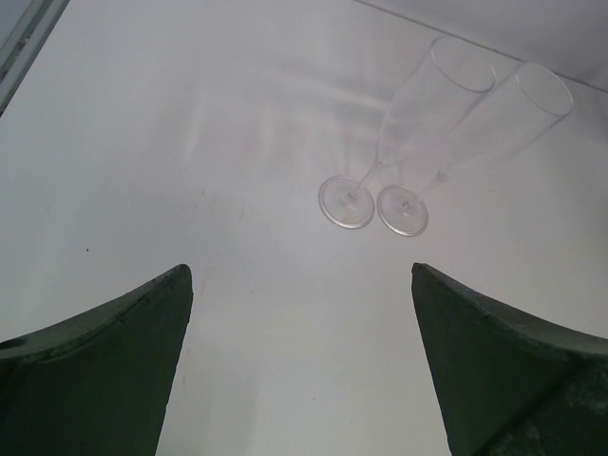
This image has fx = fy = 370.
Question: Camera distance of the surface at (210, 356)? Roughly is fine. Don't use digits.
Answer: Three hundred twenty-five millimetres.

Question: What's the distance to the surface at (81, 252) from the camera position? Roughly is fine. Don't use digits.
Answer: Three hundred thirty millimetres.

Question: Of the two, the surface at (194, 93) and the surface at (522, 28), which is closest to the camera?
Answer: The surface at (194, 93).

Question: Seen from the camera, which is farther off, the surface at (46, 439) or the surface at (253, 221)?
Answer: The surface at (253, 221).

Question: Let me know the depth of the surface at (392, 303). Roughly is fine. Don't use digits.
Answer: Four hundred millimetres.

